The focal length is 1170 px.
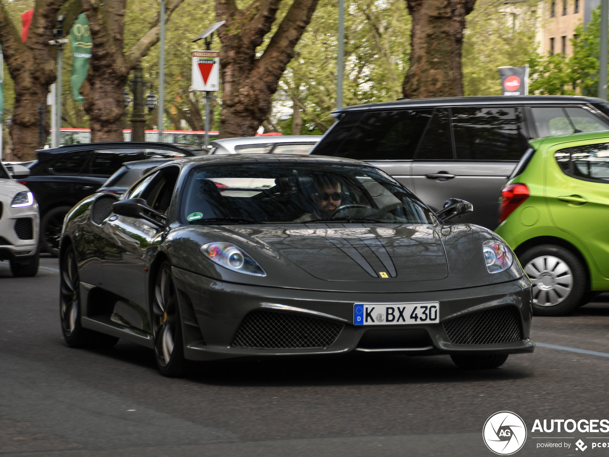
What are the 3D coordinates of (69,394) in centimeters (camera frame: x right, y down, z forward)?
(-123, 87, 613)

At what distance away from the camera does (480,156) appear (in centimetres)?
1167

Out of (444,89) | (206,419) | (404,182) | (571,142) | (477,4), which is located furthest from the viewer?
(477,4)

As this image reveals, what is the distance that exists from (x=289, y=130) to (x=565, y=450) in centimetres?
6025

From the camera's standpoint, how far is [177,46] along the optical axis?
56864mm

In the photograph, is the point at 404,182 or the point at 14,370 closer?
the point at 14,370

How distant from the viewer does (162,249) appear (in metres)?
6.60

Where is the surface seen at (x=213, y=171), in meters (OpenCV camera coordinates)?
(-0.56, -0.35, 7.20)

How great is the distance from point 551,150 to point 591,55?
3802 cm

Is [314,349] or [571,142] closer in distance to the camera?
[314,349]

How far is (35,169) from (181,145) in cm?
230

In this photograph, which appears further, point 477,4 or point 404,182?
point 477,4

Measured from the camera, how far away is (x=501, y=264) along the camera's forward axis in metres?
6.53

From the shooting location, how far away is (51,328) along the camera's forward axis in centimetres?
927

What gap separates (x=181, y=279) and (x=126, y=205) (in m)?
0.85

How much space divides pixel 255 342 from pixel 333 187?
147 centimetres

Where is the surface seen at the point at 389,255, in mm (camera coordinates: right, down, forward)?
(461, 147, 6345)

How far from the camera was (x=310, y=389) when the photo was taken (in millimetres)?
6199

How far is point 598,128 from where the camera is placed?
11177 mm

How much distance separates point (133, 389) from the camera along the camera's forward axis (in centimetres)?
626

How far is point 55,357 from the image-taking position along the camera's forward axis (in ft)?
25.0

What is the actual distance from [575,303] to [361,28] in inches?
1615

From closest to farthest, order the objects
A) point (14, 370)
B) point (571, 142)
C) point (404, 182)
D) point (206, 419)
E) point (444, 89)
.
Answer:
point (206, 419), point (14, 370), point (571, 142), point (404, 182), point (444, 89)
